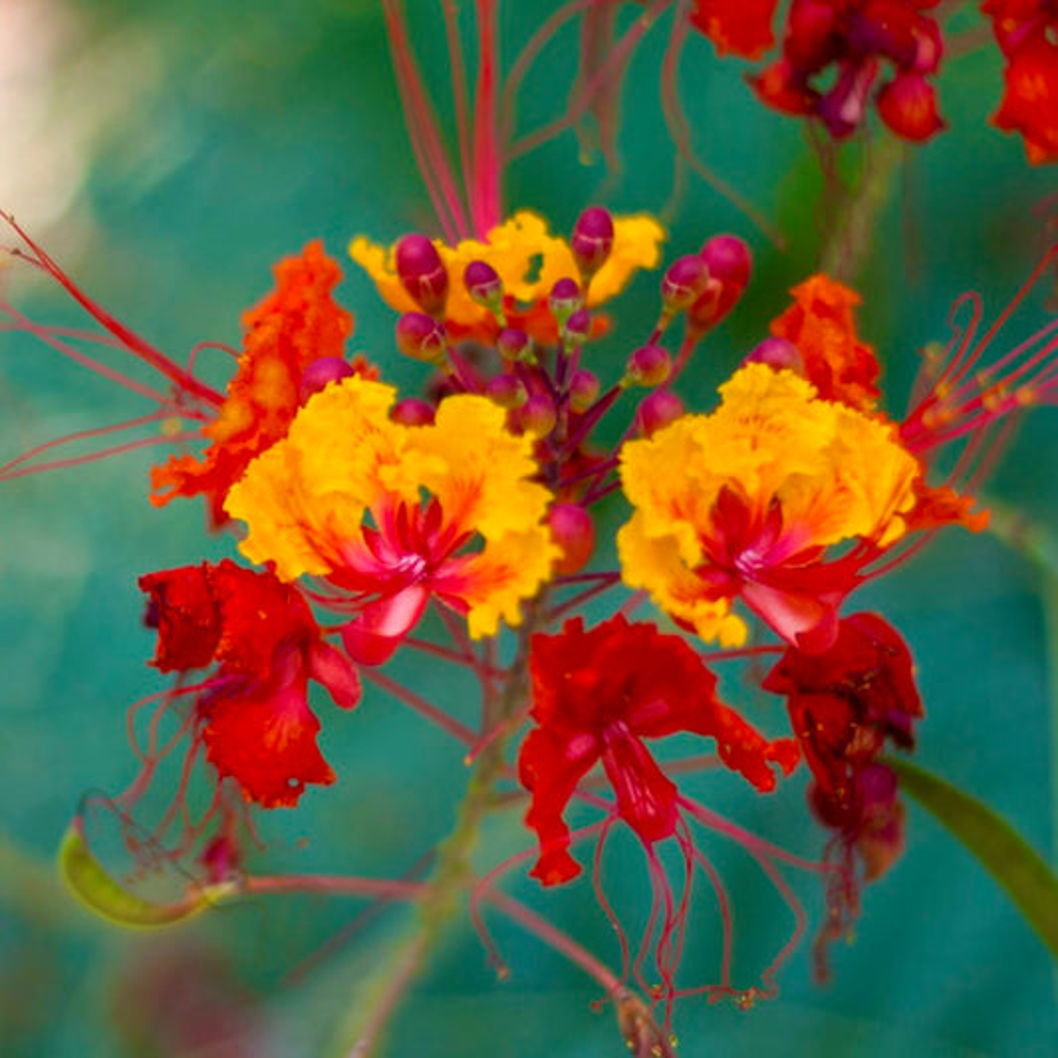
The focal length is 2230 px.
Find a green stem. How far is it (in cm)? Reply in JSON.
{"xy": [443, 874], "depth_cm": 33.8}
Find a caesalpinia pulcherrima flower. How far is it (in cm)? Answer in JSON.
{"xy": [390, 517], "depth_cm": 28.9}
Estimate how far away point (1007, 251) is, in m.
0.377
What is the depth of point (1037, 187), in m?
0.380
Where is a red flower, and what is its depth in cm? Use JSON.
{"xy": [850, 745], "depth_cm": 30.3}
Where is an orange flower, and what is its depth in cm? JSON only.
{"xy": [264, 380], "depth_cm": 30.3}
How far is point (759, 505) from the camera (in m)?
0.284
